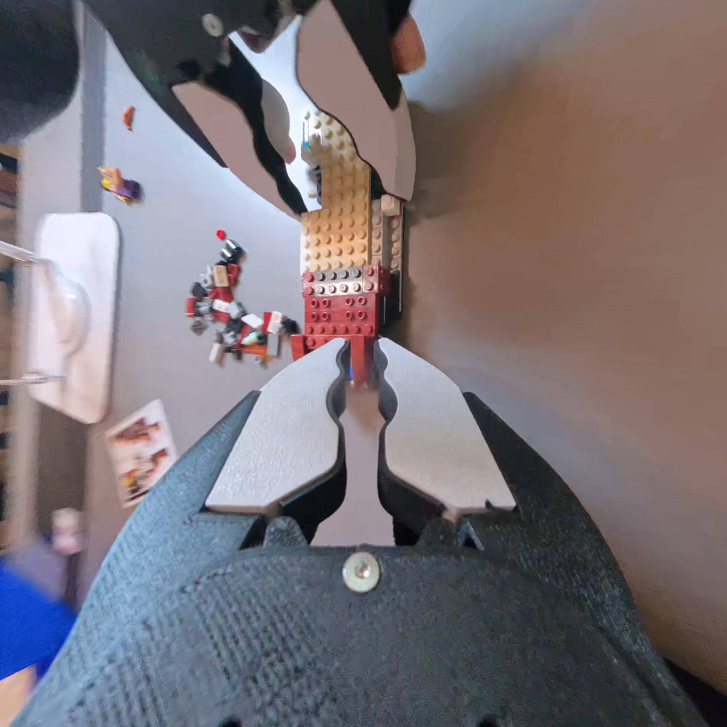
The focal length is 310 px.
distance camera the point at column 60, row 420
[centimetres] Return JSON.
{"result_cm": 37}
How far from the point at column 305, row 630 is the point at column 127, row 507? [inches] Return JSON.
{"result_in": 15}
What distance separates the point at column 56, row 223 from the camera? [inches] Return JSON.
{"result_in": 14}
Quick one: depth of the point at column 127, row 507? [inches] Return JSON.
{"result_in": 13}
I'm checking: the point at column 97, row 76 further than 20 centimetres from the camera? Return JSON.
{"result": true}
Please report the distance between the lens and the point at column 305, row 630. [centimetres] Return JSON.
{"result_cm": 4}
